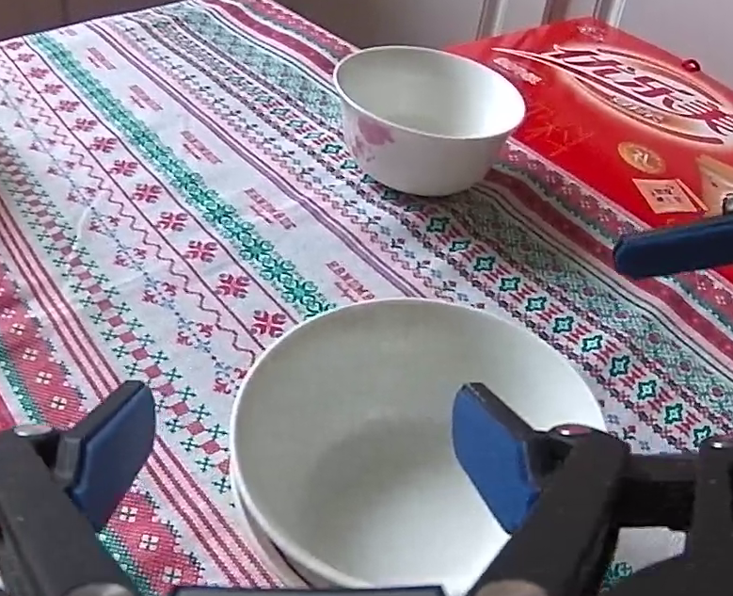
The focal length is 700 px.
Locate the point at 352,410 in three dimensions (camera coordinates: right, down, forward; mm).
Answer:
(-5, 39, 239)

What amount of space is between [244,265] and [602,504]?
0.892 ft

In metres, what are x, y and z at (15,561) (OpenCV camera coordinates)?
(-0.039, 0.031, 0.068)

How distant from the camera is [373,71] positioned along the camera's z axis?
411mm

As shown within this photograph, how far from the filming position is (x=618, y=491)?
9.0 centimetres

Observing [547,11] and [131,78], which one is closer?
[131,78]

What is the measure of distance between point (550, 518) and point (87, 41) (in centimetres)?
51.6

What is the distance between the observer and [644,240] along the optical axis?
229mm

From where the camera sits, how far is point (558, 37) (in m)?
0.643

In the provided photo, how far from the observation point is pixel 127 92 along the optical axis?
0.437 meters

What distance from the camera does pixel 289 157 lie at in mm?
407

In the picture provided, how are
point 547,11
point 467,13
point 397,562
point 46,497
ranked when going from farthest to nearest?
point 467,13, point 547,11, point 397,562, point 46,497

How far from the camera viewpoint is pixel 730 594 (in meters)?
0.058

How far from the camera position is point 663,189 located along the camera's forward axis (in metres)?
0.470

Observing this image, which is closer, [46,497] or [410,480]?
[46,497]

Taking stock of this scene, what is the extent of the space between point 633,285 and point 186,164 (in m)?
0.260

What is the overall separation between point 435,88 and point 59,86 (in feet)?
0.832

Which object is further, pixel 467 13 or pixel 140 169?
pixel 467 13

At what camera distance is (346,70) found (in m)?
0.392

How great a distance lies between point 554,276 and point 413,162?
0.096m

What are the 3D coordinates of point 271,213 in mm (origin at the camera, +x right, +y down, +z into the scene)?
(-50, -44, 366)

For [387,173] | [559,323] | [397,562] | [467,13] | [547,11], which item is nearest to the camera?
[397,562]

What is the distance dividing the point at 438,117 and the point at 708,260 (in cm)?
24.2
